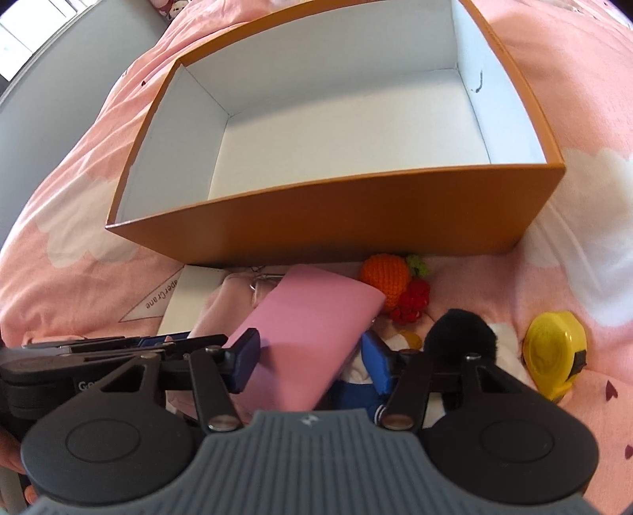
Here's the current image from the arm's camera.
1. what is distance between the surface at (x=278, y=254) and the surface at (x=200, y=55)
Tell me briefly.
About 241mm, straight-line.
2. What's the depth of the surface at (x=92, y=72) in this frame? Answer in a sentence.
The camera is 986mm from the surface at (x=92, y=72).
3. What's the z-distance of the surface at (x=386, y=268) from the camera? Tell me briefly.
About 196mm.
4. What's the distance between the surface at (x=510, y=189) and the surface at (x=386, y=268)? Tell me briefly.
Estimated: 101mm.
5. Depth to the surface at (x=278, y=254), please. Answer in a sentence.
The surface at (x=278, y=254) sits about 221mm away.
